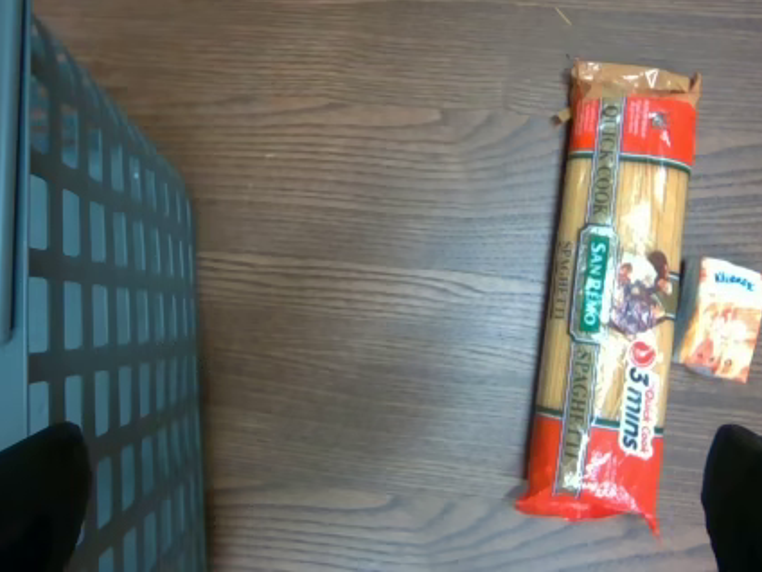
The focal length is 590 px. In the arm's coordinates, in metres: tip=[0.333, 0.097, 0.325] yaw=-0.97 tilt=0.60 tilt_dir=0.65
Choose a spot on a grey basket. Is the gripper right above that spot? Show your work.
Grey basket: pixel (4, 227)
Spot straight below the gripper: (403, 361)
Gap right in the picture: about -0.113 m
Gap up in the picture: about 0.048 m
Picture right, in the arm's axes = (cos(yaw), sin(yaw)) = (cos(-0.97), sin(-0.97)) = (0.565, -0.825)
Picture up, in the arm's axes = (-sin(yaw), cos(yaw)) = (0.825, 0.565)
Move = gap right * picture right + gap up * picture up = -0.113 * (0.565, -0.825) + 0.048 * (0.825, 0.565) = (-0.024, 0.120) m
Target = tip + move = (0.333, 0.097) + (-0.024, 0.120) = (0.309, 0.217) m
Length of the move = sqrt((-0.024)^2 + 0.120^2) = 0.122 m
Lined up (within 0.02 m)? 0.122 >= 0.02, so no
